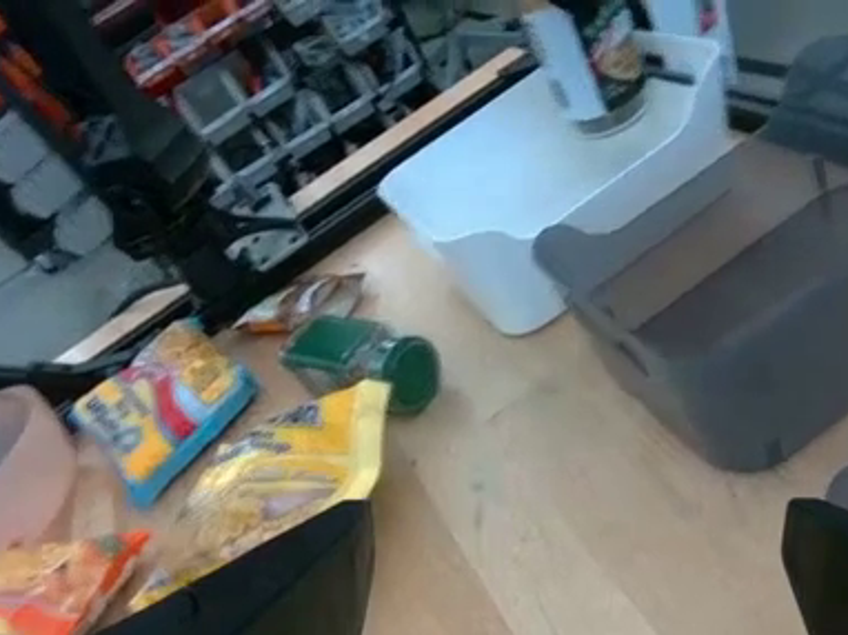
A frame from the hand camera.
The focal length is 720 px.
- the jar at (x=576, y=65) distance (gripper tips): 38.5 cm
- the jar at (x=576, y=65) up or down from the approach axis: up
